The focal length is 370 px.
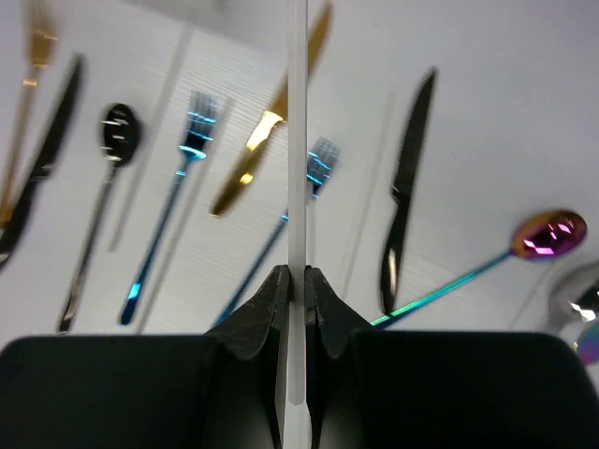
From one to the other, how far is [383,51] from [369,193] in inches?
5.22

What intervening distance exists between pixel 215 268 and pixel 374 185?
0.528 feet

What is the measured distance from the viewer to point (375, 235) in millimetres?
326

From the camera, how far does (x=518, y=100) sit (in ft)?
1.077

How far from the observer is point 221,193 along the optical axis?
33.7 centimetres

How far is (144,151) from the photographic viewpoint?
0.344 meters

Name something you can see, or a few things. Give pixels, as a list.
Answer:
- pale chopstick (298,140)

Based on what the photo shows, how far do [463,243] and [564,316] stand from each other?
0.101 metres

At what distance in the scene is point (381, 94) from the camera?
335mm

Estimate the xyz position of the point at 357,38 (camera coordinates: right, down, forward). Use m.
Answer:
(0.057, -0.171, 0.341)

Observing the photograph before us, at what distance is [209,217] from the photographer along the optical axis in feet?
1.102

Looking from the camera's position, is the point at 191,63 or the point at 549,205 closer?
the point at 549,205

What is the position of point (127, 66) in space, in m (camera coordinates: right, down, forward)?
(-0.162, -0.150, 0.351)

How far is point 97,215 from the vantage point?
0.342m

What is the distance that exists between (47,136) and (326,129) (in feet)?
0.875

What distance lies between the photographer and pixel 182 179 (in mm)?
340
